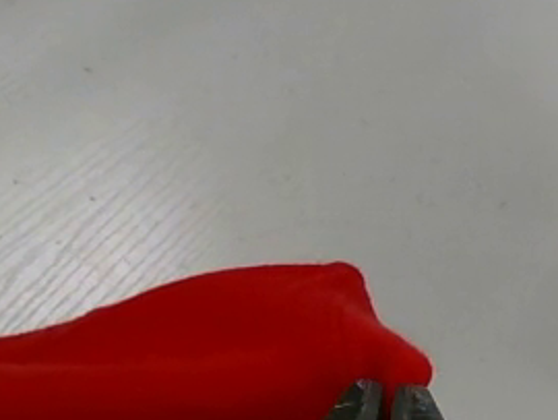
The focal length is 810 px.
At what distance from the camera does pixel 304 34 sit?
402 mm

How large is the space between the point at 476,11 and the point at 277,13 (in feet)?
0.36

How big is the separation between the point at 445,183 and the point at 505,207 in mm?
32

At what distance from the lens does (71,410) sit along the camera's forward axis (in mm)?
264

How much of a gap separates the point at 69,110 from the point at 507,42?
0.23 meters

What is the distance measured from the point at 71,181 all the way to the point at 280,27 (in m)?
0.13

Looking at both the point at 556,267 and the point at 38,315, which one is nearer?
the point at 38,315

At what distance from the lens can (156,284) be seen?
32.6cm

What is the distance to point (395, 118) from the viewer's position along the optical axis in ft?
1.28

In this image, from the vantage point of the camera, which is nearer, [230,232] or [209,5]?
[230,232]

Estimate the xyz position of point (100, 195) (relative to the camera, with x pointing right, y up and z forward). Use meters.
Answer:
(-0.069, 0.005, 0.340)

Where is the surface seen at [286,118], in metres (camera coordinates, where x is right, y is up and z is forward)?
(0.004, 0.040, 0.377)

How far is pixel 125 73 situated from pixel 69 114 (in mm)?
32

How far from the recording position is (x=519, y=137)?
40.3 centimetres

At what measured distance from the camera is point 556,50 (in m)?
0.44

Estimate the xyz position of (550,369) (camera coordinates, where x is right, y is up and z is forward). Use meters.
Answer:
(0.121, -0.071, 0.344)

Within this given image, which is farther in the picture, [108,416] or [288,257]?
[288,257]

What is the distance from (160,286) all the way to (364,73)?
153mm

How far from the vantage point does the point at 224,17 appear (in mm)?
396

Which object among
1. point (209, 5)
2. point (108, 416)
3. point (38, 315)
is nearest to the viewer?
point (108, 416)

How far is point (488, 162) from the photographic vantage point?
15.38 inches

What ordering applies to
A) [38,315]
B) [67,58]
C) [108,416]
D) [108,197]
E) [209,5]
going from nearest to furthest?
[108,416]
[38,315]
[108,197]
[67,58]
[209,5]

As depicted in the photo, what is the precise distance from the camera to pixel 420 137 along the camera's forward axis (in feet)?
1.28
